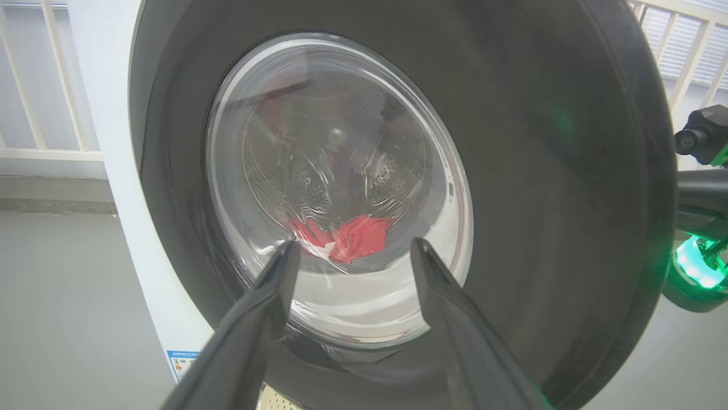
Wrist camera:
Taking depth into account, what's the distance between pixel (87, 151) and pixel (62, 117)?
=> 15 centimetres
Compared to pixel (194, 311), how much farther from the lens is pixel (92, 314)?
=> 27 centimetres
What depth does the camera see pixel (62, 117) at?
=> 105 centimetres
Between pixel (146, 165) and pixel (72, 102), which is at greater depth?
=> pixel (72, 102)
